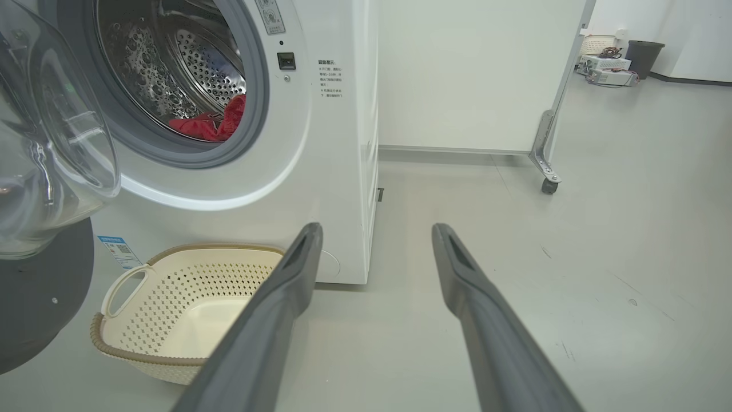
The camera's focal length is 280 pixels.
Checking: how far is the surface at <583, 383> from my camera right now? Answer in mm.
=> 451
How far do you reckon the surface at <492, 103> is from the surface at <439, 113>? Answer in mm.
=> 174
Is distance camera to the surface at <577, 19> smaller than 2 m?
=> Yes.
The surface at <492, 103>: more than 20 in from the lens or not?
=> Yes.
